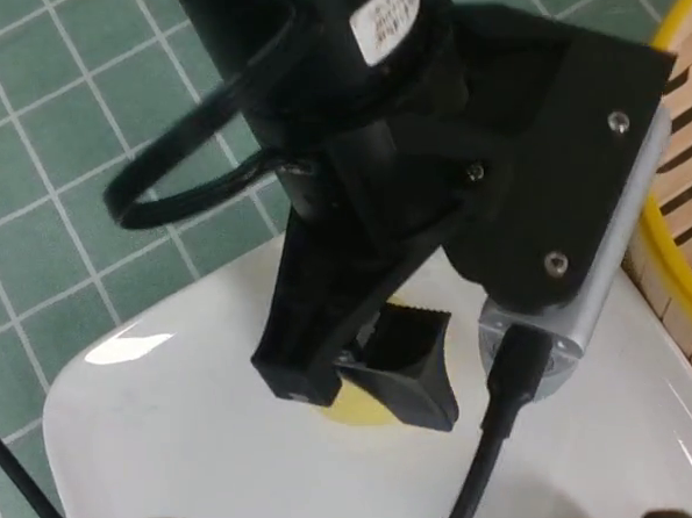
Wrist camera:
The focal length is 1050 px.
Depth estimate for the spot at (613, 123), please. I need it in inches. About 10.1 inches
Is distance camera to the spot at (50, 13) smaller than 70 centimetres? Yep
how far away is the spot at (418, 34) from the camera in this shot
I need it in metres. About 0.246 metres
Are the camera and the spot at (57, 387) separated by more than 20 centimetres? Yep
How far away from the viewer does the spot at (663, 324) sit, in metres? About 0.413 metres
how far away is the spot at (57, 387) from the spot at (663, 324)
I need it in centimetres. About 24.7 centimetres
